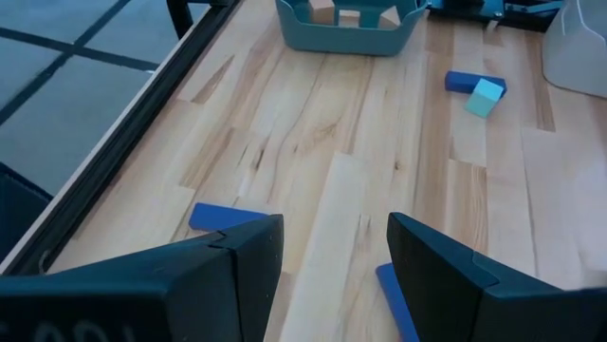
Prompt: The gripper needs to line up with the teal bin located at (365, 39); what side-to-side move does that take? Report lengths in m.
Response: Right: 0.070 m.

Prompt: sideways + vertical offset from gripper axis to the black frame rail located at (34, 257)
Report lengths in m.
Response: Left: 0.262 m; down: 0.113 m.

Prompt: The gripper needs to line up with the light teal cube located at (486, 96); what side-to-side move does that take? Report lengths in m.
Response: Right: 0.210 m.

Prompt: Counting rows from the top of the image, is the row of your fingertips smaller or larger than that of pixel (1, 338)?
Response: Smaller.

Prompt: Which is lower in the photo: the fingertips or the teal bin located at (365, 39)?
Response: The fingertips.

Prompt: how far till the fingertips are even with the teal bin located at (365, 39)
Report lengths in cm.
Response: 36.3 cm.

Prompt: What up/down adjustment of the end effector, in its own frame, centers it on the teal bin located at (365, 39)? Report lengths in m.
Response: Up: 0.086 m.

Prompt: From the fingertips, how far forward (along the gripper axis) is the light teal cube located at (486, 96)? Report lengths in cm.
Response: 29.1 cm.

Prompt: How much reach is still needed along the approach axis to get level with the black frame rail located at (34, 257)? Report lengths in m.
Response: 0.140 m.

